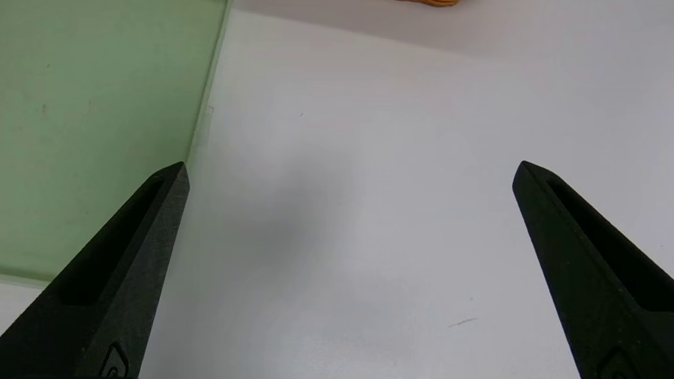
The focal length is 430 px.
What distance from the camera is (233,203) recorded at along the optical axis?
287 mm

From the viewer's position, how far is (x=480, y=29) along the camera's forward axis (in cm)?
36.3

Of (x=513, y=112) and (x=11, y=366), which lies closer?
(x=11, y=366)

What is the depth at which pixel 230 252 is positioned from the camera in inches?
10.94

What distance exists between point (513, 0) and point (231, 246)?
315 millimetres

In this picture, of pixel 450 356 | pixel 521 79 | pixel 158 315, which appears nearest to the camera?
pixel 158 315

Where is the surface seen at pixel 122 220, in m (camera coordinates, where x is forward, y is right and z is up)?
(0.089, -0.046, -0.007)

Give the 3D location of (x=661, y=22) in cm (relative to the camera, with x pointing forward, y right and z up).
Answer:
(39.9, 29.0, 15.0)

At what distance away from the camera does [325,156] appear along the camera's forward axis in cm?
30.8

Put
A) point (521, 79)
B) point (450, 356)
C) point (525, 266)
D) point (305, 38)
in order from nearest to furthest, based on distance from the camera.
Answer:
point (450, 356) → point (525, 266) → point (305, 38) → point (521, 79)

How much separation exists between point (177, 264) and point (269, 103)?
0.428ft

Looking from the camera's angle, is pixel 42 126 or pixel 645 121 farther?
pixel 645 121

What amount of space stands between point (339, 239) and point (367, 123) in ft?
0.298

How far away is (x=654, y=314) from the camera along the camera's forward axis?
7.3 centimetres

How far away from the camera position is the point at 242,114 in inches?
12.06

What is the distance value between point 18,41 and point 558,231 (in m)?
0.355

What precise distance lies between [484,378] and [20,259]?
306mm

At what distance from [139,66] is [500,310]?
1.008ft

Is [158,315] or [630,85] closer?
[158,315]

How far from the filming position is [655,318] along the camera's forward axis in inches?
2.87

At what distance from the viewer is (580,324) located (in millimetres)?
89

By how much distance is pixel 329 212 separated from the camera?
29.7 centimetres

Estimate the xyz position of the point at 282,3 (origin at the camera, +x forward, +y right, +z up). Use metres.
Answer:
(0.338, -0.044, 0.148)
